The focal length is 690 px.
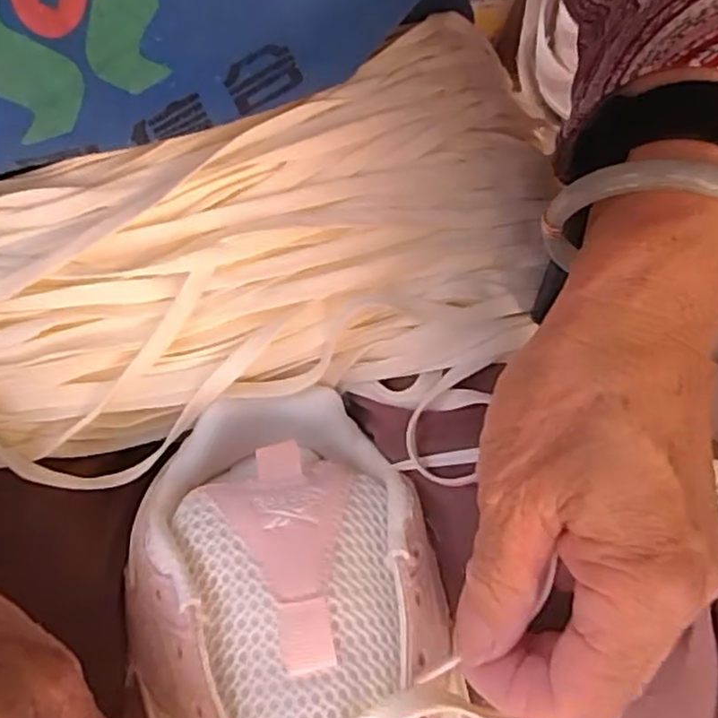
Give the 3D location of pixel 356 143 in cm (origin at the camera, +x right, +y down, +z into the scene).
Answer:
(-0.2, -9.1, 27.6)

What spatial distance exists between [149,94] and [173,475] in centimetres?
14.5

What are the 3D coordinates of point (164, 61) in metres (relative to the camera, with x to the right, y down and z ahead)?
(-0.071, -0.109, 0.234)

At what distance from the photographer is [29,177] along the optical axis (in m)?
0.256

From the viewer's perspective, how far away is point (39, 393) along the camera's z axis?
0.833 feet

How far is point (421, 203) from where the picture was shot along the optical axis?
279 mm

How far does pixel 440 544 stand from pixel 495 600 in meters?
0.056

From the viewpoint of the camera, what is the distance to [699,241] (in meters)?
0.189

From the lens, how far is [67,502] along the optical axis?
261 mm

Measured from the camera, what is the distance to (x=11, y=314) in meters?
0.241

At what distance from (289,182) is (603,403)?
153 mm

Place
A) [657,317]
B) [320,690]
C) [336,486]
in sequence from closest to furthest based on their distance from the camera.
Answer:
[657,317] < [320,690] < [336,486]

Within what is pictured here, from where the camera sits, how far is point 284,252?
27.1 cm

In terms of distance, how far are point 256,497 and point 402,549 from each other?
0.167 ft

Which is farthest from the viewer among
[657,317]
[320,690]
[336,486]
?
[336,486]

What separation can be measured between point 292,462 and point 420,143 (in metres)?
0.140

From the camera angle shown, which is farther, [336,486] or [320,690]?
[336,486]

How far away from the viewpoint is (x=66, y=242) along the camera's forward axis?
24.9 centimetres

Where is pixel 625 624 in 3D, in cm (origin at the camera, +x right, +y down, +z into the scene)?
(6.4, 6.3, 18.2)

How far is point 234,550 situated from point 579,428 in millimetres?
118

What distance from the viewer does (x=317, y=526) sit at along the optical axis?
23.7 cm

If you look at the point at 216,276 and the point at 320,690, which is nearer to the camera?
the point at 320,690
